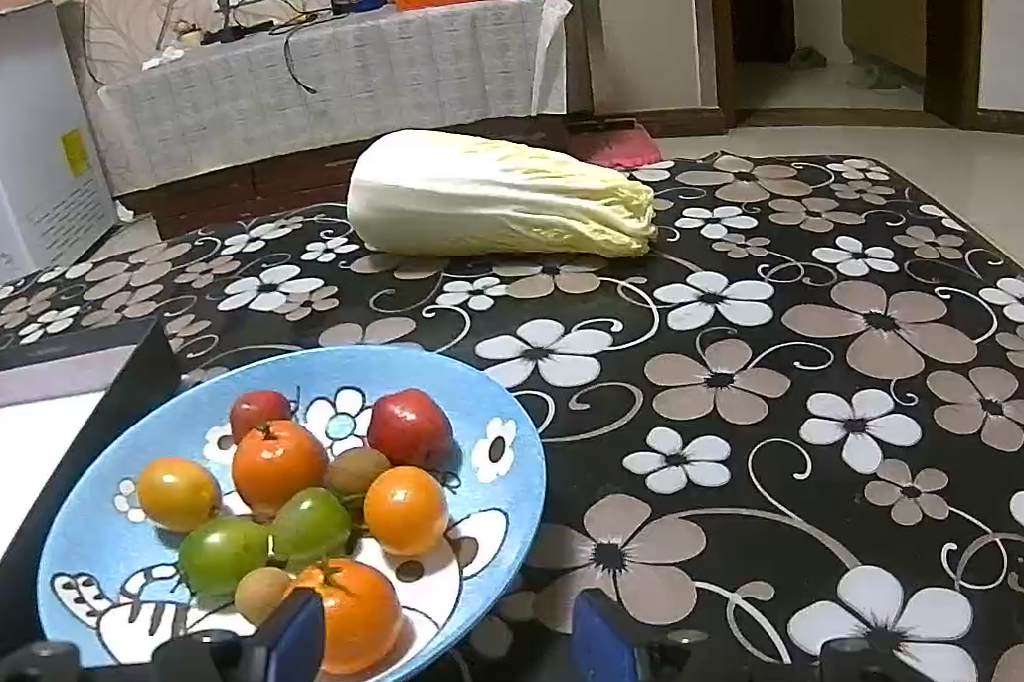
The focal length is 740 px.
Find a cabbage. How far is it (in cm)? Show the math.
Pixel: (497, 198)
Edges: (348, 192), (653, 195)
Apparent size = sqrt((653 - 348)^2 + (195 - 192)^2) = 305 px
Real size ≈ 19.9 cm
Depth = focal length * real size / apparent size = 740 * 19.9 / 305 = 48.3 cm
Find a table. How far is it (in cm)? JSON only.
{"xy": [835, 369], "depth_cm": 33.4}
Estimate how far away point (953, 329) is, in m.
0.343
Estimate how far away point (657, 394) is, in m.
0.342
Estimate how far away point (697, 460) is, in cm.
30.3
